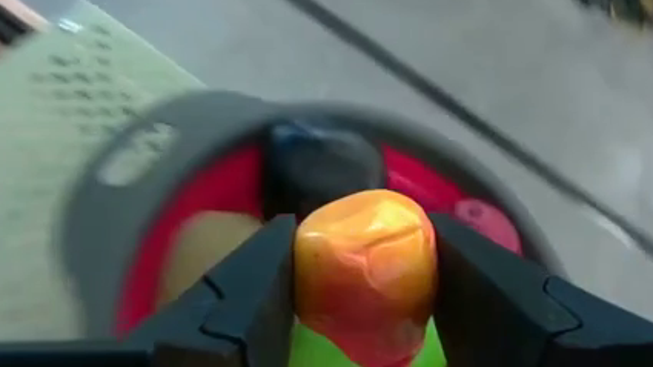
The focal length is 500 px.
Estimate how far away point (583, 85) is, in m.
2.096
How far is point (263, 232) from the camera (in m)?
0.096
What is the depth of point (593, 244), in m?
1.703
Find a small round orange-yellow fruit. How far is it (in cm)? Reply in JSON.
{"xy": [364, 237], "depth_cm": 8.9}
